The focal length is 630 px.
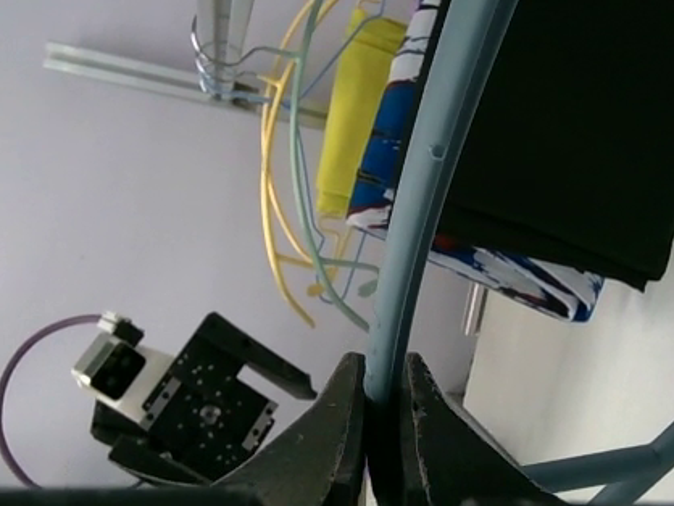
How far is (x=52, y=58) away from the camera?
912 mm

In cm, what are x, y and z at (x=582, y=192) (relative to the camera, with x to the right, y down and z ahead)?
(21.0, -5.2, 52.3)

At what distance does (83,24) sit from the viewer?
3.045 ft

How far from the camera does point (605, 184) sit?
52.3cm

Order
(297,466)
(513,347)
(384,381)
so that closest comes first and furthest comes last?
(297,466)
(384,381)
(513,347)

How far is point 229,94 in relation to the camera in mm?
885

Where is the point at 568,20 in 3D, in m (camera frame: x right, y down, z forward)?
(0.188, -0.189, 0.500)

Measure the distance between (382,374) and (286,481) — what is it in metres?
0.04

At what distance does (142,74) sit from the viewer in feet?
3.06

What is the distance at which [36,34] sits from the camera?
3.024 feet

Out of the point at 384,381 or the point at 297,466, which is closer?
the point at 297,466

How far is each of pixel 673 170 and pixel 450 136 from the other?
0.52m

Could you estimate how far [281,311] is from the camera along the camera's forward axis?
3.474 ft

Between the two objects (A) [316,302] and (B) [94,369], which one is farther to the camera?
(A) [316,302]

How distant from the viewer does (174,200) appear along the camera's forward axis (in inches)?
39.19

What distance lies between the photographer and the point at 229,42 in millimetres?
443

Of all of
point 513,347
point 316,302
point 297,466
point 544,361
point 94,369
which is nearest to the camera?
point 297,466

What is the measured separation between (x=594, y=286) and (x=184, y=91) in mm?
632

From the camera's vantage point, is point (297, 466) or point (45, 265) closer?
point (297, 466)

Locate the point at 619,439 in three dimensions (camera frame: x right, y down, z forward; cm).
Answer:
(31.5, 20.8, 66.7)

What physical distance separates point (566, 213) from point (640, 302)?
0.730ft

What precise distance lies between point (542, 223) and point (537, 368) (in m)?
0.40

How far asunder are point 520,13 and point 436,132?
1.509ft
